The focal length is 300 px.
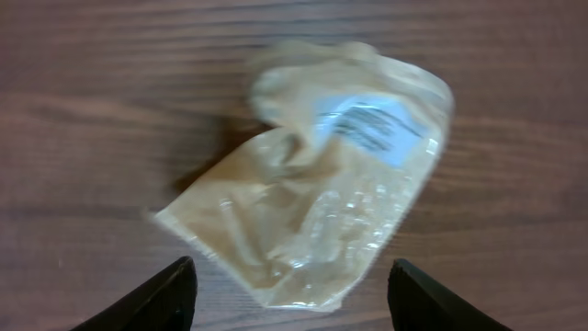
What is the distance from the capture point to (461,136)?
0.216 meters

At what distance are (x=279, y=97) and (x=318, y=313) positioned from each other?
0.180 m

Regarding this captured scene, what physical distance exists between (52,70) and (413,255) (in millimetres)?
282

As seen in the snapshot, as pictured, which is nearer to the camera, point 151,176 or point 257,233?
point 257,233

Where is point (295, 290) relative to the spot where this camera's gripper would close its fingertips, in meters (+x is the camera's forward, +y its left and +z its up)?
(0.083, -0.003, -0.040)

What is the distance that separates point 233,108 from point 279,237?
88 millimetres

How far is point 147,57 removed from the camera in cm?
18.3

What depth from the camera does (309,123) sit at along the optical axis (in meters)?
0.160

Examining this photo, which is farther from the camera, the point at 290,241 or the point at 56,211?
the point at 56,211

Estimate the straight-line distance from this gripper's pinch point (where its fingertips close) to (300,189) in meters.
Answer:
0.078

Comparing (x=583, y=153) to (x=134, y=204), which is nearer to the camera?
(x=134, y=204)

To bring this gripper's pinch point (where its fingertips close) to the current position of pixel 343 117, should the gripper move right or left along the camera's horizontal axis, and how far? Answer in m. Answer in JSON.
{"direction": "right", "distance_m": 0.028}

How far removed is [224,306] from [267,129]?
14.5 cm

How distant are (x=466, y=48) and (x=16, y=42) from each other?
0.281 meters

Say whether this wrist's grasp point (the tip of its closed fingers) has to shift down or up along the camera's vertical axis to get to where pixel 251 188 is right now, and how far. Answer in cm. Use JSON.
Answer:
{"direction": "up", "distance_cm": 2.1}

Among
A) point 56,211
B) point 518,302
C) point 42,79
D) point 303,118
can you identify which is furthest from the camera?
point 518,302

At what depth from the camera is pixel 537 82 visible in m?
0.210

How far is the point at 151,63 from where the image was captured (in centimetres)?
18.4

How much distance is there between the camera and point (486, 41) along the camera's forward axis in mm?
199

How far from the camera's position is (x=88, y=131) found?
191 millimetres

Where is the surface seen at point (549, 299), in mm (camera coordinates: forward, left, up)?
(264, -231, -120)

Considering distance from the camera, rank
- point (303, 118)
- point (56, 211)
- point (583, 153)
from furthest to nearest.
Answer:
point (583, 153) > point (56, 211) > point (303, 118)

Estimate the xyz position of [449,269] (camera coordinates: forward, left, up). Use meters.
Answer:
(0.245, -0.131, -0.087)

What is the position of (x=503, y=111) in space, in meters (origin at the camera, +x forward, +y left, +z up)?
(0.214, -0.153, 0.038)

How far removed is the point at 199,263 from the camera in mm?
223

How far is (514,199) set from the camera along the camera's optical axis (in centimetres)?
23.4

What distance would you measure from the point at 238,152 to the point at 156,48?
8.1 cm
